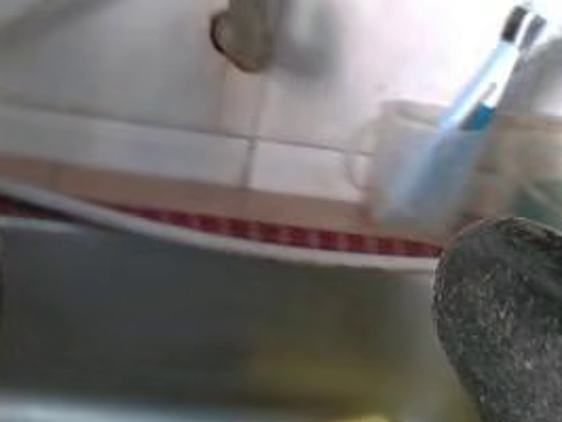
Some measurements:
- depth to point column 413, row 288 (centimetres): 55
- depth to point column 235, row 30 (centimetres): 50
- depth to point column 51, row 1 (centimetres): 53
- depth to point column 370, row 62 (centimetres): 60
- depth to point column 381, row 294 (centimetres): 55
